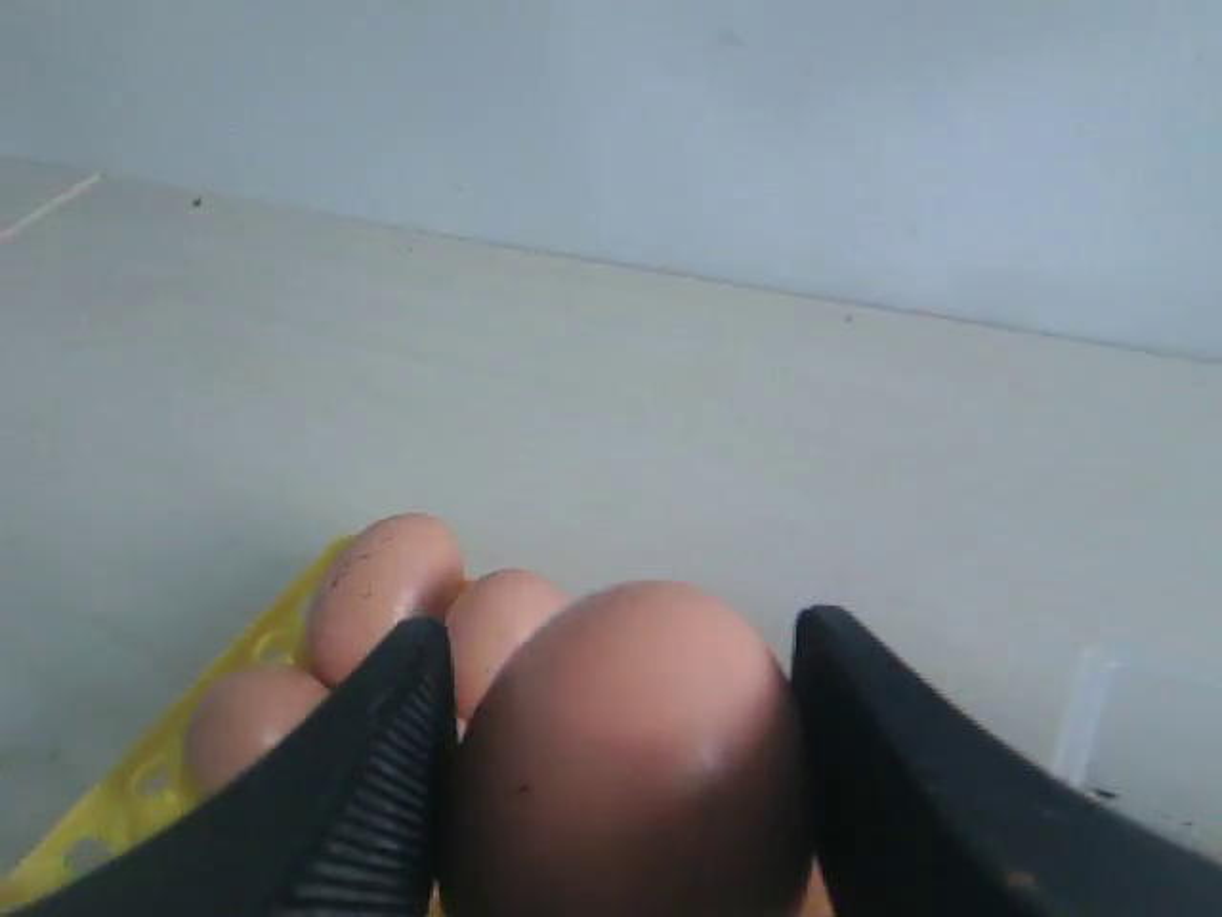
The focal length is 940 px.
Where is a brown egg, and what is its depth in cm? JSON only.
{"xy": [631, 765], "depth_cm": 9.0}
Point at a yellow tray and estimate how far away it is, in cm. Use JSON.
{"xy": [146, 791], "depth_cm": 25.9}
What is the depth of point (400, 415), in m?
0.43
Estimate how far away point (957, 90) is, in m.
0.35
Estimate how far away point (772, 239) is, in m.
0.44
